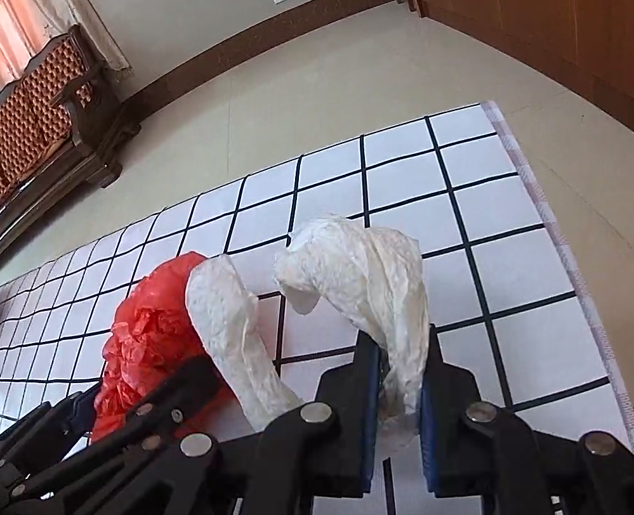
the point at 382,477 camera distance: 121 mm
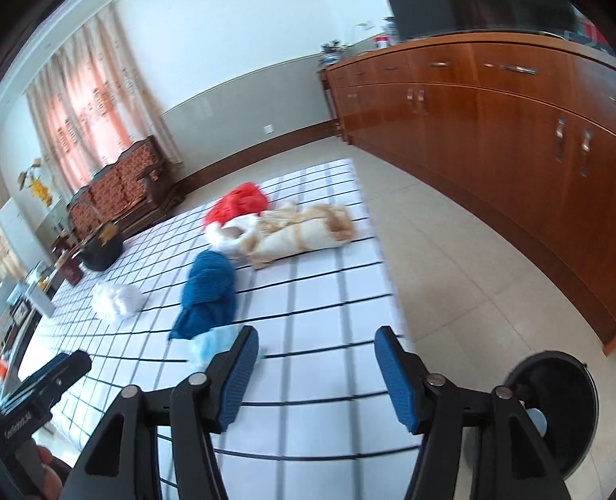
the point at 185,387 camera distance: 66 mm
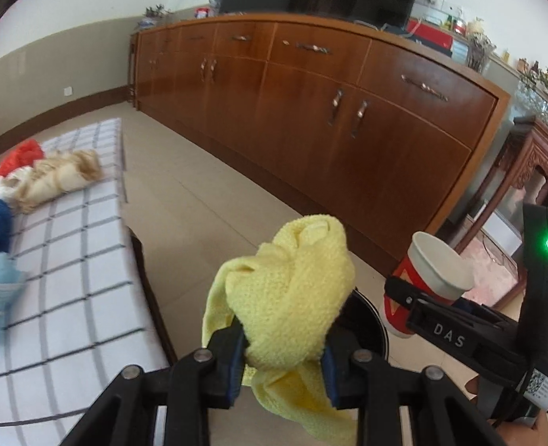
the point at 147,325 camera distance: 131 mm
